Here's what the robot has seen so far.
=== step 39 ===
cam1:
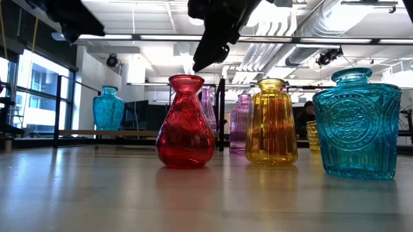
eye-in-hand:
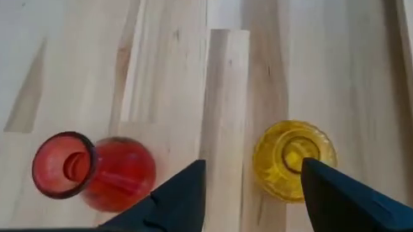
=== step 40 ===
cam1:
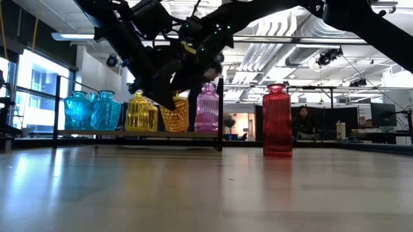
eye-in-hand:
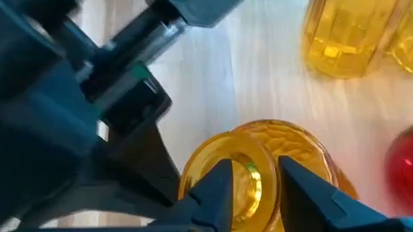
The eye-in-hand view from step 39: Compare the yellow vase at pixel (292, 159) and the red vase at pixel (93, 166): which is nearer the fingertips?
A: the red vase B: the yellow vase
B

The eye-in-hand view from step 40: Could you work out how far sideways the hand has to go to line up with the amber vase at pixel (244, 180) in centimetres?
left by 0.5cm

